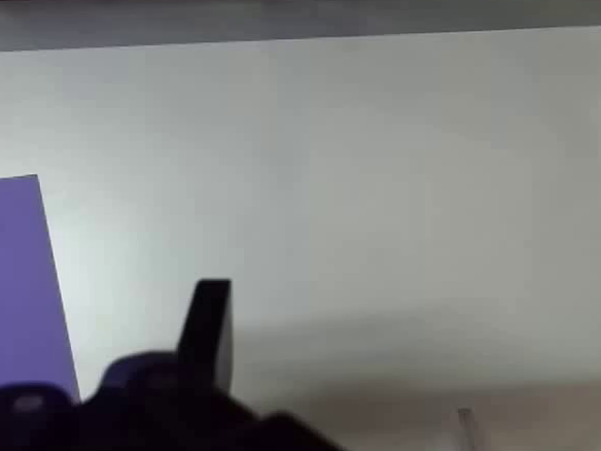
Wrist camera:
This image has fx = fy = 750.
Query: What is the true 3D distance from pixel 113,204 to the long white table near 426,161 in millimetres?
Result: approx. 243 mm
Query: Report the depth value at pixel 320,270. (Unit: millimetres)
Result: approx. 597 mm
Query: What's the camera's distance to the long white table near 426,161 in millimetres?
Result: approx. 596 mm
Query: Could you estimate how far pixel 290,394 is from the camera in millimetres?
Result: approx. 612 mm
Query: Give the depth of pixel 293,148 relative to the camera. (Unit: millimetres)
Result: approx. 573 mm
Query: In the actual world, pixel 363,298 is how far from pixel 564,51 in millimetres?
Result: approx. 253 mm
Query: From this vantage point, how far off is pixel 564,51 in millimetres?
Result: approx. 602 mm
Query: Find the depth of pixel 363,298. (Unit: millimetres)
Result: approx. 608 mm
